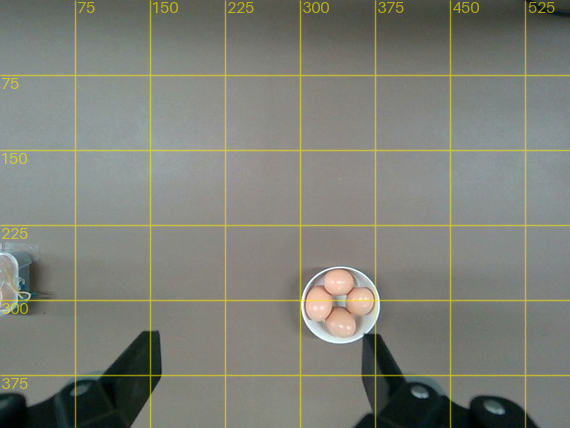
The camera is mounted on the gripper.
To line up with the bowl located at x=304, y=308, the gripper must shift right.
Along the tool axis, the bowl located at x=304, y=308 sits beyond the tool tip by 350 mm.
